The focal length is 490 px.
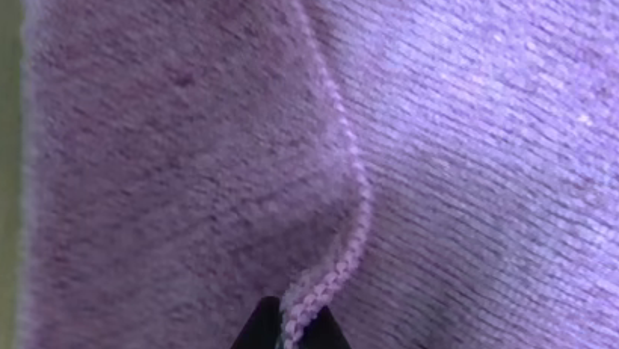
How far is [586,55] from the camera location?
0.261ft

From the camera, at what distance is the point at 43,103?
0.370ft

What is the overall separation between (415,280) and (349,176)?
0.022 meters

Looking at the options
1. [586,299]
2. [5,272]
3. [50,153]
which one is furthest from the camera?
[5,272]

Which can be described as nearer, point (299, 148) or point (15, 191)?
point (299, 148)

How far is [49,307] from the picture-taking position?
0.376ft

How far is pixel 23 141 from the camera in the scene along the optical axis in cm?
12.8

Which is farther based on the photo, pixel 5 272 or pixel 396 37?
pixel 5 272

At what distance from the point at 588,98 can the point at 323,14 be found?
0.047 meters

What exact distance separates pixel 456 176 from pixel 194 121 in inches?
2.05

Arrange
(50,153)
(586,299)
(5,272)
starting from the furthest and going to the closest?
(5,272)
(50,153)
(586,299)

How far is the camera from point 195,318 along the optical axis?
0.103 meters

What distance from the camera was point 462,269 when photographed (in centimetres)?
8.6

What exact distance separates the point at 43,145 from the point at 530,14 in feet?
0.350

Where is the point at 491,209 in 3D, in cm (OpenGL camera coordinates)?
(3.1, -0.6, -8.4)

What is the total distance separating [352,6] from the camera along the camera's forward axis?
0.294 ft

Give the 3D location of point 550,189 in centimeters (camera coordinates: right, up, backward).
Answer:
(3.9, -0.2, -8.1)

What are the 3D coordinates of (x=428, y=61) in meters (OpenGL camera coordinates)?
(0.021, 0.020, -0.086)

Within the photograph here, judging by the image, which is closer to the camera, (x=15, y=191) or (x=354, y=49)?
(x=354, y=49)

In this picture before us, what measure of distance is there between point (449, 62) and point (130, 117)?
0.066 metres

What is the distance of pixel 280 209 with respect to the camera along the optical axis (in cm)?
9.5

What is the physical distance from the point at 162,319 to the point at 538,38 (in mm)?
91

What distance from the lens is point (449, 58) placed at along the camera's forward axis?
8.5 cm
